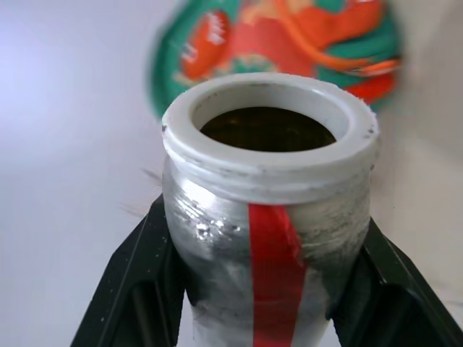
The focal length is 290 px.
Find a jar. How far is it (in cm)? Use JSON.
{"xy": [270, 216], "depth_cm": 5.3}
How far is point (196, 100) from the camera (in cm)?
6.3
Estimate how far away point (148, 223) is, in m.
0.070
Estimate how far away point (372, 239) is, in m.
0.067
